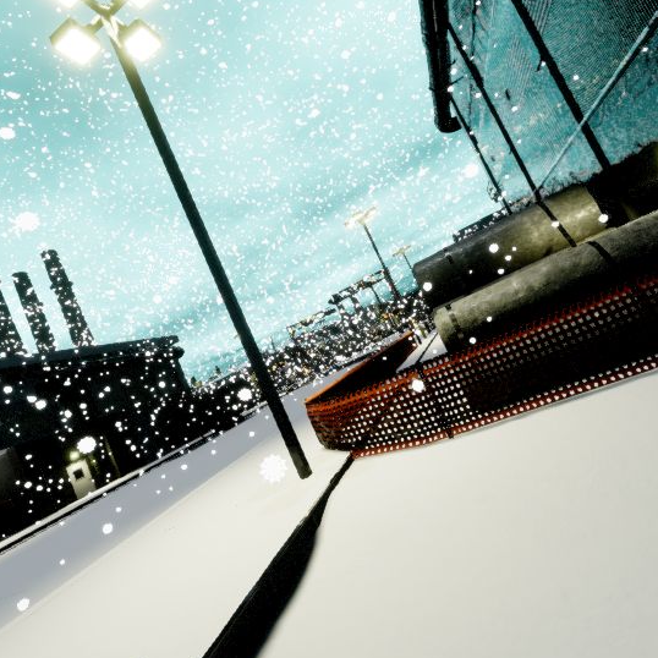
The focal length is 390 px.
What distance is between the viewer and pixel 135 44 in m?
8.38

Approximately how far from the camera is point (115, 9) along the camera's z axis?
756 centimetres

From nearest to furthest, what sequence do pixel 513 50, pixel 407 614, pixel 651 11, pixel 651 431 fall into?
pixel 407 614 → pixel 651 431 → pixel 651 11 → pixel 513 50

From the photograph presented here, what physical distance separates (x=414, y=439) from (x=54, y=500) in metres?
29.2

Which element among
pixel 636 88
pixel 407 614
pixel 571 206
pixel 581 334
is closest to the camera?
pixel 407 614

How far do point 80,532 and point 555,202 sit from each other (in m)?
19.7

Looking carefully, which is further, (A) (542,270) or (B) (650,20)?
(B) (650,20)

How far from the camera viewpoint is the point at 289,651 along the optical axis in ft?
11.5

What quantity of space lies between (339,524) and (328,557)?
0.50 meters

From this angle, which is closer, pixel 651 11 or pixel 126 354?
pixel 651 11

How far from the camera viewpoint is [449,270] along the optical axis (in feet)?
42.4

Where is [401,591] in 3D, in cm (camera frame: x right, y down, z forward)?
(66, 238, 360)

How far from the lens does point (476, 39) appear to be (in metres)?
17.8

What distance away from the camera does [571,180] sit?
583 inches

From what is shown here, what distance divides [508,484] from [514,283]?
12.9 ft

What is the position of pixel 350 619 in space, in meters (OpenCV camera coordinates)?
(0.19, 2.60, 3.55)

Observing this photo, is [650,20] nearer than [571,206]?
Yes

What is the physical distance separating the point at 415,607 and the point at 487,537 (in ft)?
2.96

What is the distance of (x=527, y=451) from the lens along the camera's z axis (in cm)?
441

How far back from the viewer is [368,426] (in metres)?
6.78

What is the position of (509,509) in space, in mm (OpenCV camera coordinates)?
(1722, 1723, 3787)

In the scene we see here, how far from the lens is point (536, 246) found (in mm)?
12088

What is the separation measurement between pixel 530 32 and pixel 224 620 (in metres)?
16.1
